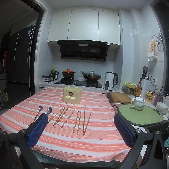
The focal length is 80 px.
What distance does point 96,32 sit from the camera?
1.107 metres

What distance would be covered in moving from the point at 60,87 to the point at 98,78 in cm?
60.4

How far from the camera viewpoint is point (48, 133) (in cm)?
32.5

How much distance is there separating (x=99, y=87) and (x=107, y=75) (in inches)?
8.87

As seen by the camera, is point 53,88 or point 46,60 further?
point 46,60

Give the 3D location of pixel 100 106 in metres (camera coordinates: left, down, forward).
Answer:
(-0.142, 0.200, 0.689)

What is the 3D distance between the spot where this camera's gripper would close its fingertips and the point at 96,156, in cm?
26.9

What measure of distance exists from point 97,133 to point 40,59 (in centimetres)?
126.0

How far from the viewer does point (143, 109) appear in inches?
19.79

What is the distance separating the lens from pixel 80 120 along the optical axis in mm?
480

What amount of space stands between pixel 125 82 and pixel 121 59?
360 mm

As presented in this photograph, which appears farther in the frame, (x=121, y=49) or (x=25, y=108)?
(x=121, y=49)

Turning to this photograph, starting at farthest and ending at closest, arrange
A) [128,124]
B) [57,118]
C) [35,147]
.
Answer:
[57,118] > [35,147] > [128,124]

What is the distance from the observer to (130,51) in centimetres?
101.3

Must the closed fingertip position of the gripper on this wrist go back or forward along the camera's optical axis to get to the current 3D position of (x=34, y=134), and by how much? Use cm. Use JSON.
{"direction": "back", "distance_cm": 6.4}

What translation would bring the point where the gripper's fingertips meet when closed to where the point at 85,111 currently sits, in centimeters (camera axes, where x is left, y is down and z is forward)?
(-1.2, 16.6, 47.3)

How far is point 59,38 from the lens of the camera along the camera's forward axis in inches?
45.59

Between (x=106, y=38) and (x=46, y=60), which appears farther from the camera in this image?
(x=46, y=60)

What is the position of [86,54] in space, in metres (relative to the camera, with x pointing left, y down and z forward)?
(-0.039, -0.562, 1.426)

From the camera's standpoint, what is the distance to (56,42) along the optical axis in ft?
4.127

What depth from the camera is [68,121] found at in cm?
45.8

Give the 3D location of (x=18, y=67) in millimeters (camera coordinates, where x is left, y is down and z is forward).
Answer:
(1172, -341, 1042)

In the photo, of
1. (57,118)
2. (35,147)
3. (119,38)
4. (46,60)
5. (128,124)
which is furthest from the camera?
(46,60)

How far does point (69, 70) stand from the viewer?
1363mm

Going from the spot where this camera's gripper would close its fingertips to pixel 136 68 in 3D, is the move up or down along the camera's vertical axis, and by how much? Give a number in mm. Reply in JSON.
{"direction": "up", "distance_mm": 290}

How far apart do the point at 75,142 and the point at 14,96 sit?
1.671 metres

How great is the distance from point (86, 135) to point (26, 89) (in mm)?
1253
